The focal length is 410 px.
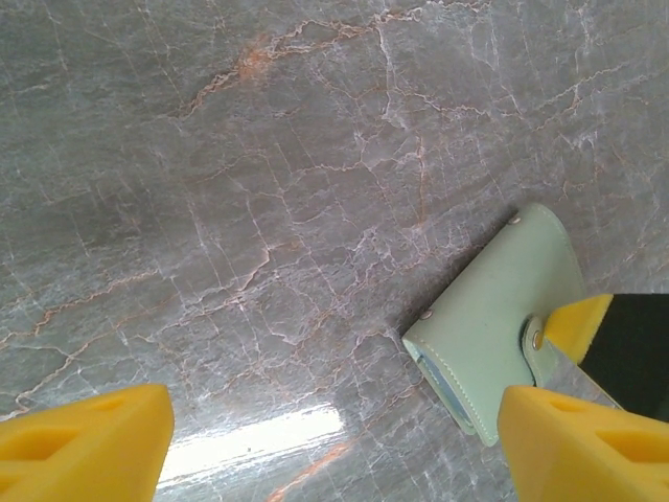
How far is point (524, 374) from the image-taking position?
0.661 feet

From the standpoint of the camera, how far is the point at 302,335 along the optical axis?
0.569ft

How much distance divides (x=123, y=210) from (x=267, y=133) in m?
0.06

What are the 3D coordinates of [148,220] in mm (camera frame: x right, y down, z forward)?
(-64, -11, 144)

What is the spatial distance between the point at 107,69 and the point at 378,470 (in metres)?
0.20

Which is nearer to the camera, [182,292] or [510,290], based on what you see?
[182,292]

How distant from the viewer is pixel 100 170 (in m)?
0.14

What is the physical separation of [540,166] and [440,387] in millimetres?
137

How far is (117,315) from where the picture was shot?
14.1cm

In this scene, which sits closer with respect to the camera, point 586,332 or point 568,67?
point 586,332

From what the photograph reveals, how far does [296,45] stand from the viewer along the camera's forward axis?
164mm

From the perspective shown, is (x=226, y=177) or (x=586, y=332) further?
(x=586, y=332)

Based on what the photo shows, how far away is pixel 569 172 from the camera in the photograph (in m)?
0.24

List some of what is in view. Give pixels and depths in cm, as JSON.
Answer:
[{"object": "card holder", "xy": [491, 329], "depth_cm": 19.3}]

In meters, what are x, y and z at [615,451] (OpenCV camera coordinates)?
(0.044, 0.031, 0.063)

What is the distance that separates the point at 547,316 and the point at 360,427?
0.12 metres

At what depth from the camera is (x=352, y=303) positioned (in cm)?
18.3

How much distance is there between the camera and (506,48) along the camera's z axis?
0.708 ft
